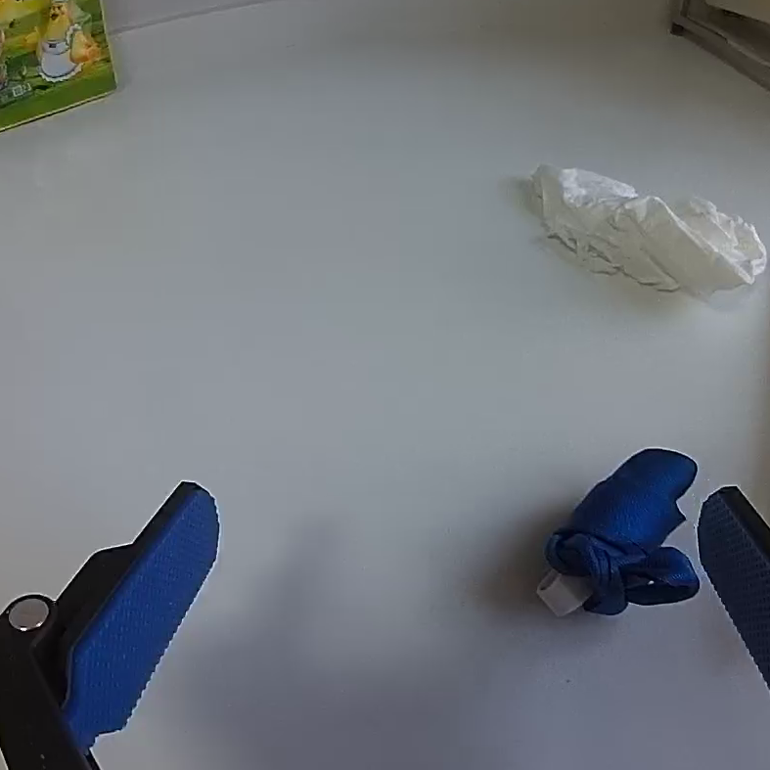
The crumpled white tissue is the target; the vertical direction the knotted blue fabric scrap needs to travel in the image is up.
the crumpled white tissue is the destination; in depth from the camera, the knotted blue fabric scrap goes farther
